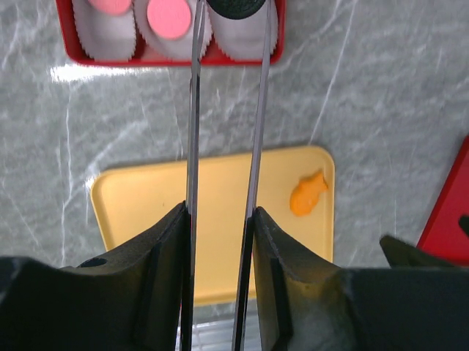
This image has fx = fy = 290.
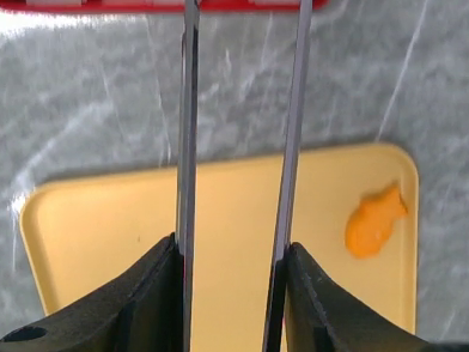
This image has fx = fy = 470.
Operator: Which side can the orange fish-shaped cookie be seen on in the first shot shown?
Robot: right
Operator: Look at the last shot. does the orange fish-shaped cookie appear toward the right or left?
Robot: right
